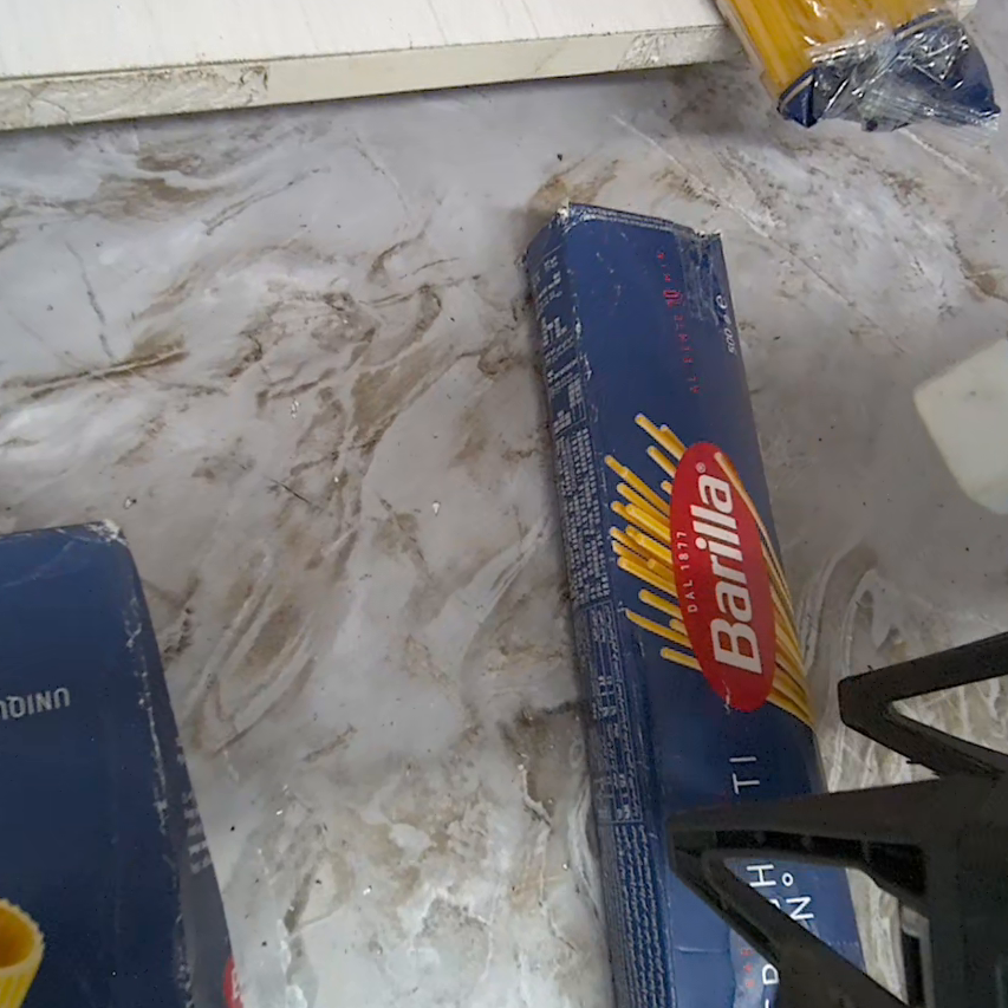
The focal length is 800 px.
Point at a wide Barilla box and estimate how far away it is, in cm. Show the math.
Pixel: (688, 649)
Endpoints: (577, 652), (794, 625)
Size in pixels = √((794 − 577)² + (652 − 625)²) = 219 px
Actual size ≈ 6.9 cm
Depth = focal length × actual size / size in pixels = 800 × 6.9 / 219 = 25.2 cm
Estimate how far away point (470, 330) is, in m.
0.302
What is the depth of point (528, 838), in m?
0.254
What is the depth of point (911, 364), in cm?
36.5
